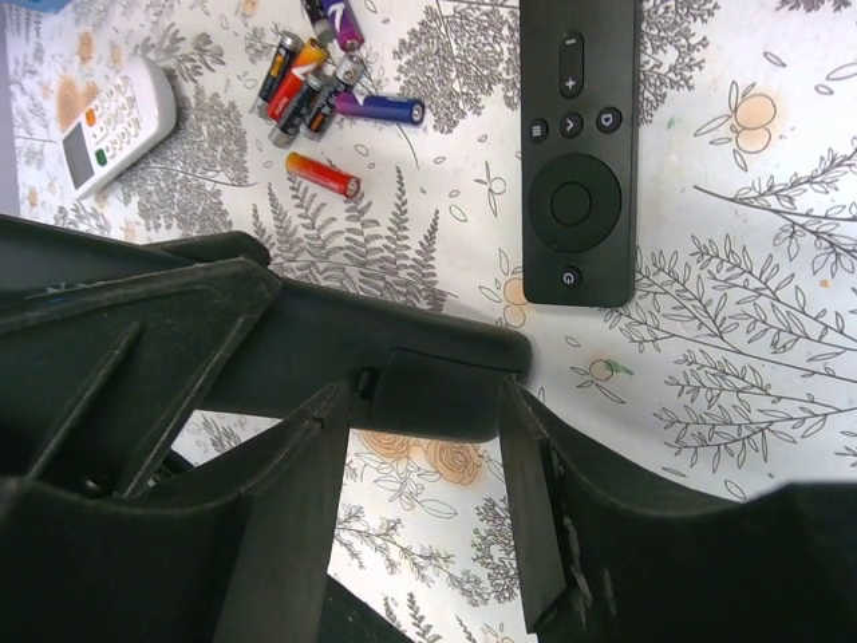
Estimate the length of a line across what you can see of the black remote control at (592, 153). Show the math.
True size ≈ 3.7 cm
Endpoints: (522, 153), (635, 153)
Size in the image = 635 - 522 = 113 px
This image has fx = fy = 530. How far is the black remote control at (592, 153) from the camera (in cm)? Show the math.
Depth = focal length · true size / size in the image = 530 · 3.7 / 113 = 17.4 cm
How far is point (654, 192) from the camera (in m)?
0.17
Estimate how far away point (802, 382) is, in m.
0.16
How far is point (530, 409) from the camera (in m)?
0.12
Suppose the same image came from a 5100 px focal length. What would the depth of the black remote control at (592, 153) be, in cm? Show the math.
Depth = focal length · true size / size in the image = 5100 · 3.7 / 113 = 167.0 cm
